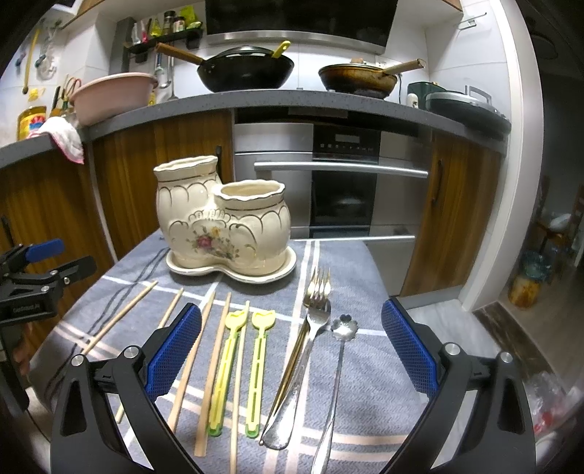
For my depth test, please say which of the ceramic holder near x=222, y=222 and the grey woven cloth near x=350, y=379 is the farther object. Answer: The ceramic holder
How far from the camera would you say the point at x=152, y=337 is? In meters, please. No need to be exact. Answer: 0.07 meters
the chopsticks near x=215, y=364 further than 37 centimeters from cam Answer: No
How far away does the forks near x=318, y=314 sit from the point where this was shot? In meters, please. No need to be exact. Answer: 0.23 meters
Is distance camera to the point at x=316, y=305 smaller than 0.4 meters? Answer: Yes
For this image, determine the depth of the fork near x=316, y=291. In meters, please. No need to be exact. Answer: 0.27 meters
